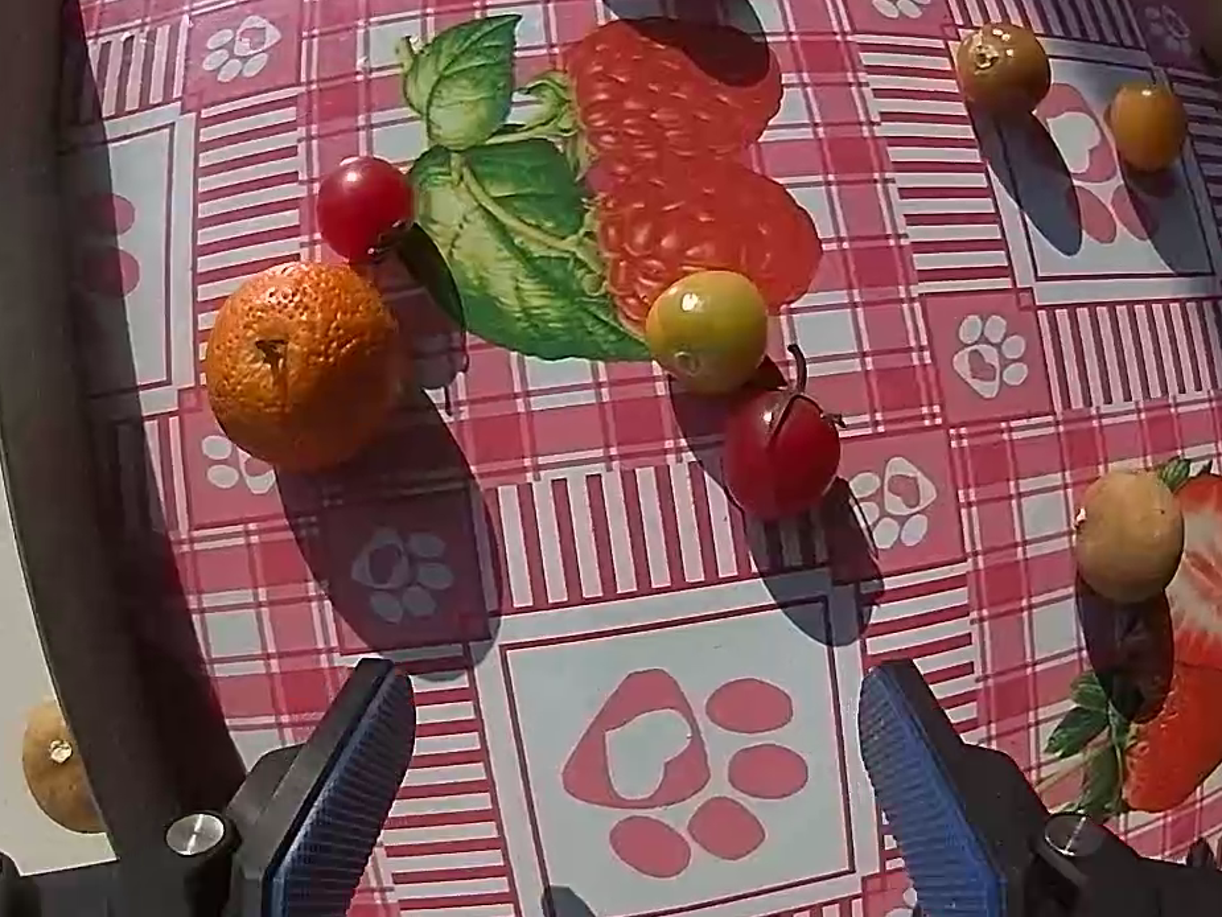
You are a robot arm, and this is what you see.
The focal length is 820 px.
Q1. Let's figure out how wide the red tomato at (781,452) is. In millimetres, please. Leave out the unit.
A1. 22

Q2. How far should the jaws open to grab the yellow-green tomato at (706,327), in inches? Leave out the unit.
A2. 0.9

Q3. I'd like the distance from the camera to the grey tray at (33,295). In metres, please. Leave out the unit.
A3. 0.129

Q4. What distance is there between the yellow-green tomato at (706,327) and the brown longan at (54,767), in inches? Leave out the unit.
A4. 5.8

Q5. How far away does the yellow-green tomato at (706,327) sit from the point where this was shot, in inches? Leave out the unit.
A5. 5.5

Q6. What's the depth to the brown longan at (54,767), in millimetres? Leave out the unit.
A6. 115

